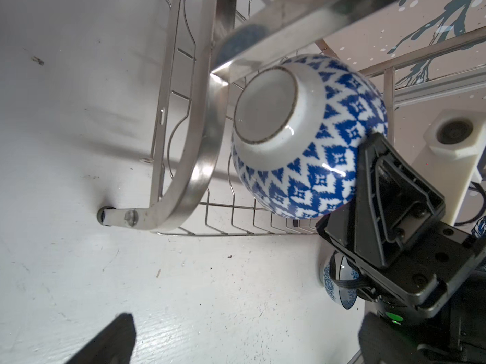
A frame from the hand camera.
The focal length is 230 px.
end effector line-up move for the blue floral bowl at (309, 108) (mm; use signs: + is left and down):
(-38, -68)
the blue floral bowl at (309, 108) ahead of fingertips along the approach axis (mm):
74
